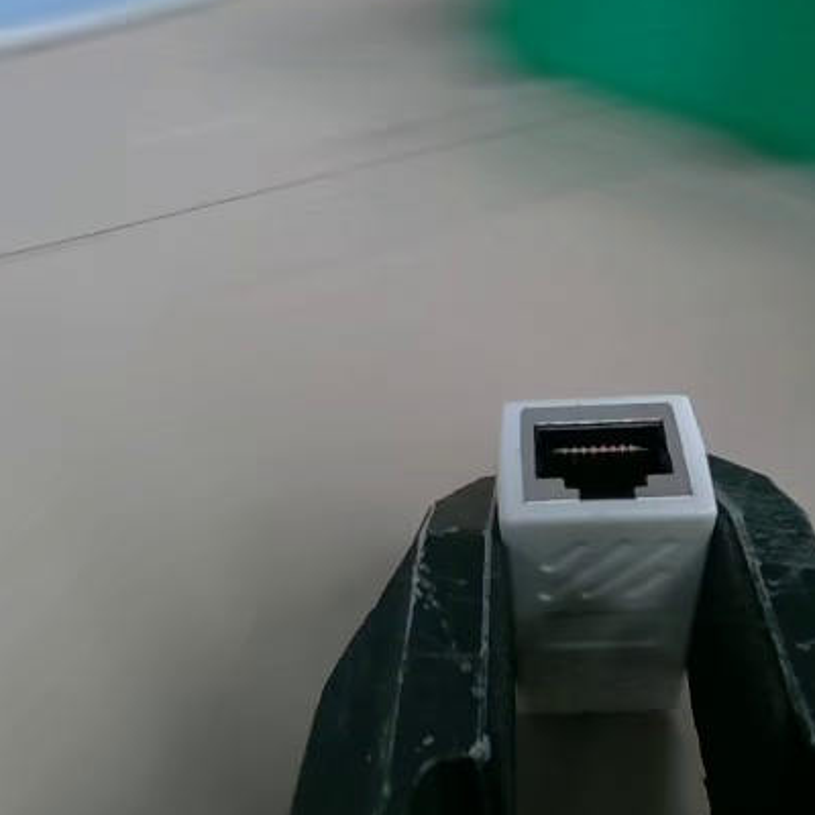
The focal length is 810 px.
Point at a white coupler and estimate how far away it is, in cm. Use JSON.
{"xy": [604, 551], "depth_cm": 7.6}
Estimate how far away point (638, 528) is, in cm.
7.4
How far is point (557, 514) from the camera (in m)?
0.074
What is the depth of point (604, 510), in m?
0.075
